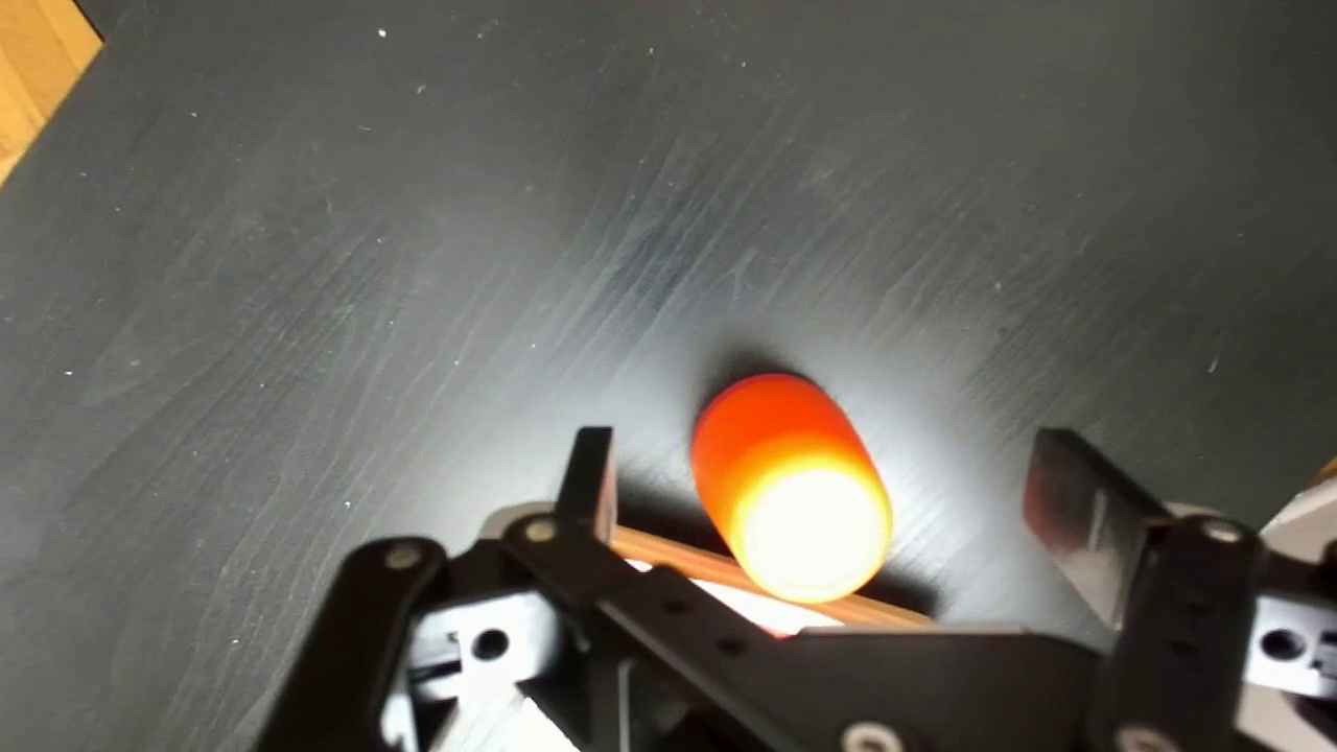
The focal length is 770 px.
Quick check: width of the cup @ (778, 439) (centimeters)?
To fit around the cup @ (778, 439), the fingers should spread 6.2 cm.
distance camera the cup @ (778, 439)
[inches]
Measured from the camera, the cup @ (778, 439) is 11.0 in away.
